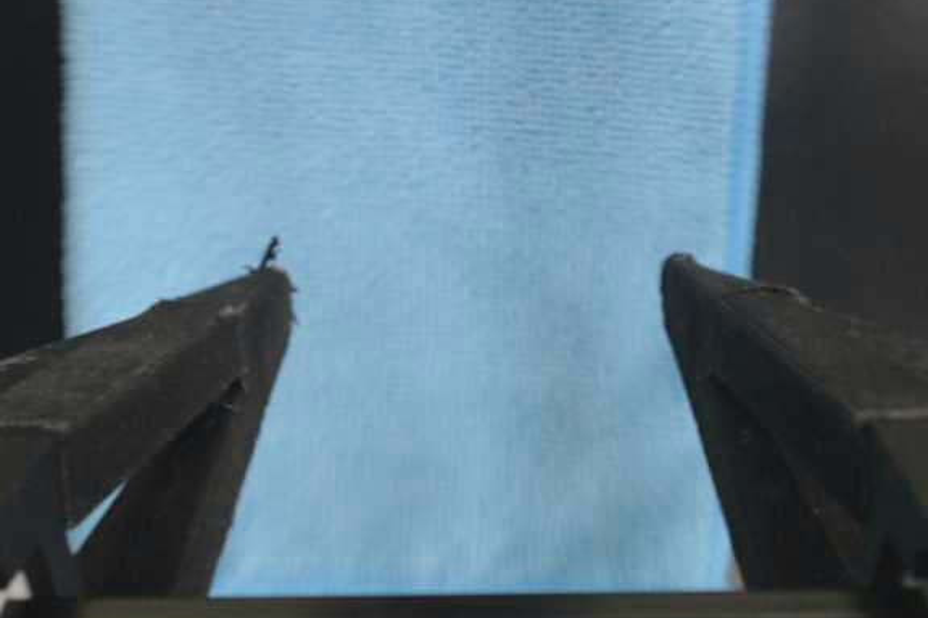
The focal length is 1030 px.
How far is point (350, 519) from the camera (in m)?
0.23
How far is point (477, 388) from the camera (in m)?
0.23
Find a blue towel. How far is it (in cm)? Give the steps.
Pixel: (469, 103)
Endpoints: (65, 249), (750, 264)
Apparent span = √((750 - 65)² + (264 - 249)²) = 685 px
True span ≈ 15.1 cm
Distance from the camera = focal length · true span / apparent span = 1030 · 15.1 / 685 = 22.7 cm
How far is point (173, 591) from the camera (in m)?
0.12
